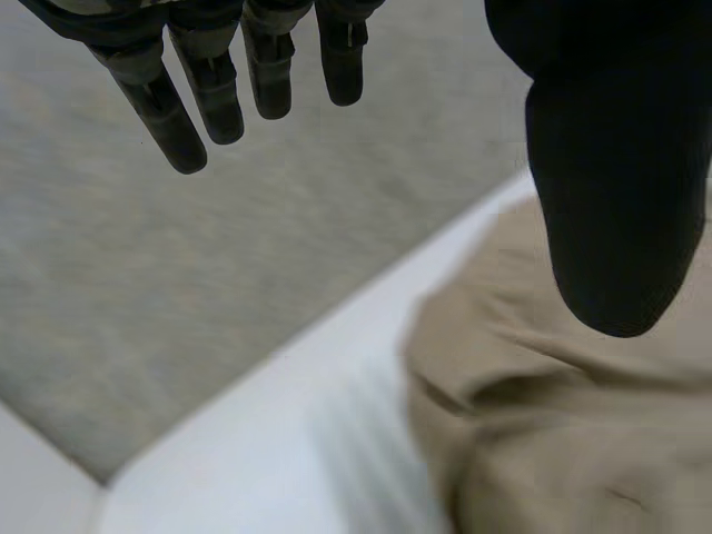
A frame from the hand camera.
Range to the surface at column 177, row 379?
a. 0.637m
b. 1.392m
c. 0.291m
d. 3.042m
a
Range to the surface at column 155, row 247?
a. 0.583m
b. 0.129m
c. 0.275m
a
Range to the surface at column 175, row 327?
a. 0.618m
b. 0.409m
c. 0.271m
a
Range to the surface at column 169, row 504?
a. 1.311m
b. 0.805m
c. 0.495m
c
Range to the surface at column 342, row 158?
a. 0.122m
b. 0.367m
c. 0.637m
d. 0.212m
c
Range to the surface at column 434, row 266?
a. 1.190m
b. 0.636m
b
